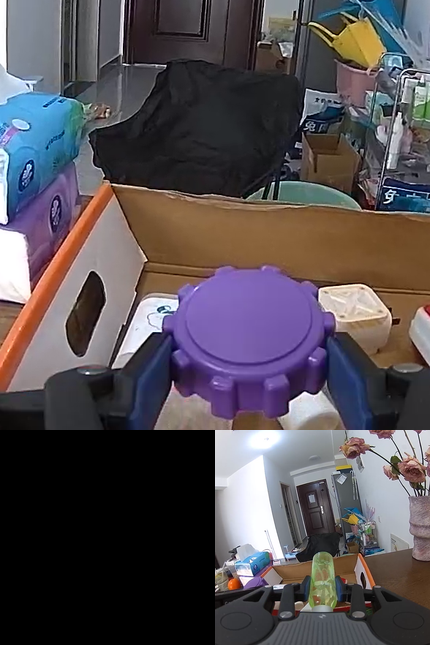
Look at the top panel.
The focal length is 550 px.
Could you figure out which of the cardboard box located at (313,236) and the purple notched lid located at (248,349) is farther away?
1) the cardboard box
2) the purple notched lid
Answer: 1)
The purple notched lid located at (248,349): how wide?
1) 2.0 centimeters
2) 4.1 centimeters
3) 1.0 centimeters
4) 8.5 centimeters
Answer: 2)
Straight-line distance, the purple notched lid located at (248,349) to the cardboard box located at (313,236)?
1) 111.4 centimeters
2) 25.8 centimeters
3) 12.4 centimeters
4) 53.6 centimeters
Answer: 2)
